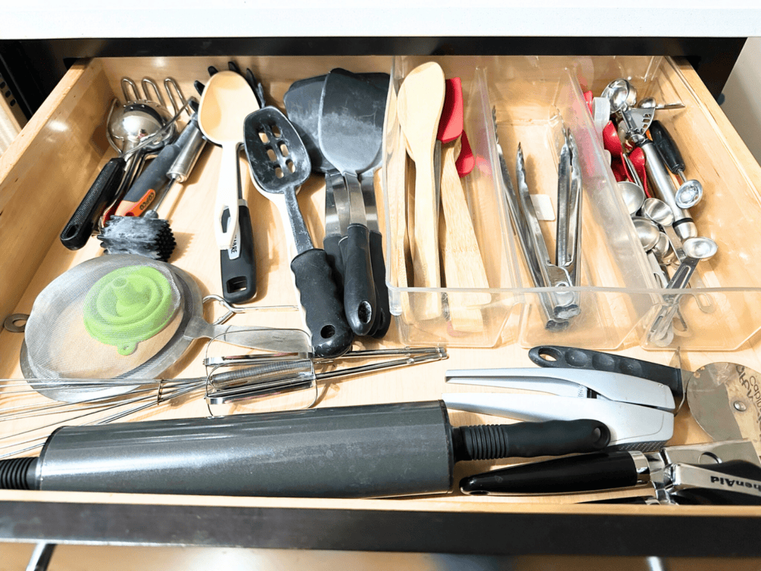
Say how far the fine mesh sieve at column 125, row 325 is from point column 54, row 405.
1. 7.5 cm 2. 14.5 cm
1

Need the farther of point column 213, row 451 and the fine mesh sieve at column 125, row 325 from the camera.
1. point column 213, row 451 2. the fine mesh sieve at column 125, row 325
2

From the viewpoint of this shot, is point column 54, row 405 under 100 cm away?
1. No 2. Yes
2

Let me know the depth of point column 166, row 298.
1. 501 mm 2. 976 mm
1

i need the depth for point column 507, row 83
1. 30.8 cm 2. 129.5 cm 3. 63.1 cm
3

